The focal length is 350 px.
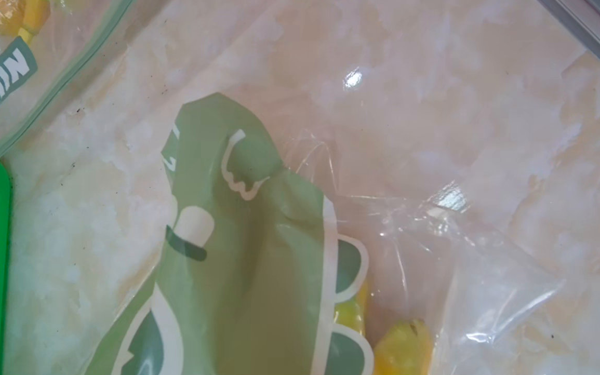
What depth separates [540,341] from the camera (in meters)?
0.191

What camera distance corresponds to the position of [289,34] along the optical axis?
25.2 centimetres

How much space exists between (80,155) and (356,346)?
0.897 feet

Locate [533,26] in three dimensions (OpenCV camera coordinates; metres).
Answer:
(0.133, -0.085, 0.213)

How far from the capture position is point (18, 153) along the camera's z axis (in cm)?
31.0

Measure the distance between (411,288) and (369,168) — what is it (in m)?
0.073

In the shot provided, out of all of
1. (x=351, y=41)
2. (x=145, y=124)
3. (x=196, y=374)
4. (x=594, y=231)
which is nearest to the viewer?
(x=196, y=374)

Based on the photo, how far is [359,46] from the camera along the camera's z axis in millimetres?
238

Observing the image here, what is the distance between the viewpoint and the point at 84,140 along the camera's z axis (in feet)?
0.959

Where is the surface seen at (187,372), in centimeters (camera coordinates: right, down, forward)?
(-3.9, 5.9, 11.3)

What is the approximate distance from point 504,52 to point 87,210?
31.8 cm

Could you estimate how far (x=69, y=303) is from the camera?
0.276 metres

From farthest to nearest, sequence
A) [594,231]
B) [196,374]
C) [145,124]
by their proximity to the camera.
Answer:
[145,124], [594,231], [196,374]

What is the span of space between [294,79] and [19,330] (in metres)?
0.308

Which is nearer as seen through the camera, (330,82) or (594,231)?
(594,231)

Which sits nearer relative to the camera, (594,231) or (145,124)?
(594,231)

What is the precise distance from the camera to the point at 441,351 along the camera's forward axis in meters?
0.202

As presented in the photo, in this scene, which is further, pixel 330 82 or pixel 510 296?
pixel 330 82

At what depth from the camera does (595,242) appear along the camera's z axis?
7.55 inches

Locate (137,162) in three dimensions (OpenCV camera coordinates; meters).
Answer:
(-0.131, -0.018, 0.275)

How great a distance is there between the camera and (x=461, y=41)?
22.2 centimetres

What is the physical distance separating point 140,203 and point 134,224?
0.016m

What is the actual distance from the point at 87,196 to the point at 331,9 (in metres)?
0.235
